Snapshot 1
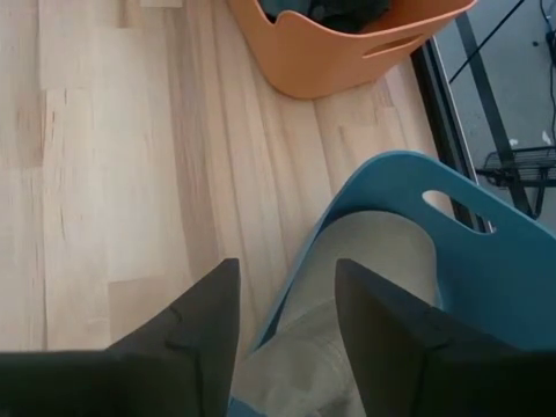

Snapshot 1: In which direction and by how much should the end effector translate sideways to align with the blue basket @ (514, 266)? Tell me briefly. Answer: 18.9 centimetres right.
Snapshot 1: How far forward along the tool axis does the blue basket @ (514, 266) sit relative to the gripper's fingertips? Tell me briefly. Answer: 15.8 centimetres more.
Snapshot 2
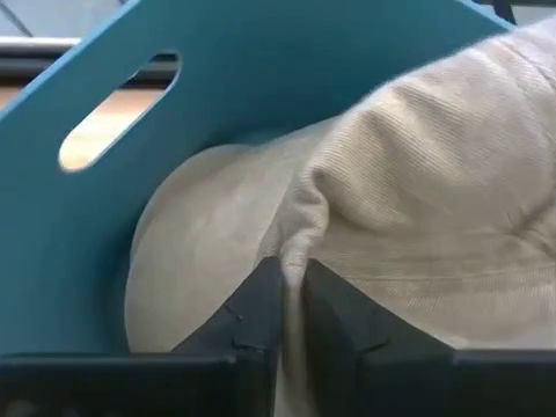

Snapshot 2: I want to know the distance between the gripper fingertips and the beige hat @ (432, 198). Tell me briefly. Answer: Close to 4.9 centimetres.
